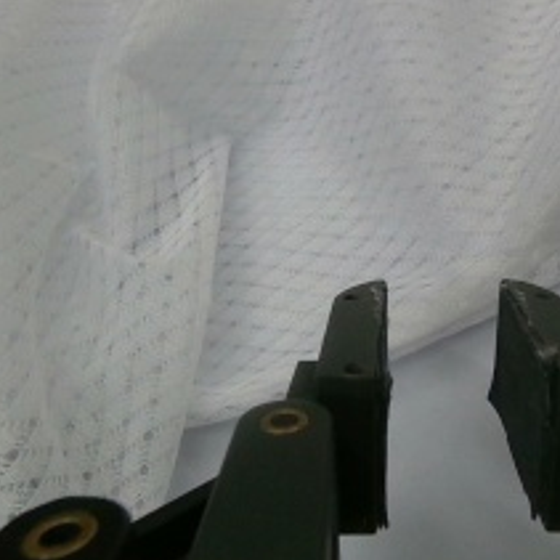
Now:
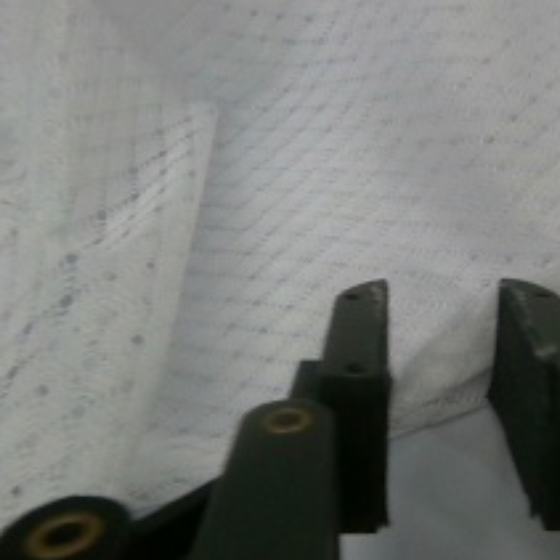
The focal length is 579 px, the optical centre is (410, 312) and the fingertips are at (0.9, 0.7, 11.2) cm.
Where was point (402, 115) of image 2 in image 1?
[365, 132]
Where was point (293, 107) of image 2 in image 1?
[289, 133]
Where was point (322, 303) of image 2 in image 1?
[305, 286]
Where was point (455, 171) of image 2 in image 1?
[404, 172]
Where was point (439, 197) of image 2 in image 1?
[392, 195]
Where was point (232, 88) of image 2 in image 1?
[242, 123]
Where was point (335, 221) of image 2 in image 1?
[315, 221]
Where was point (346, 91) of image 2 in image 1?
[326, 116]
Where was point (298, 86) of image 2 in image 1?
[293, 116]
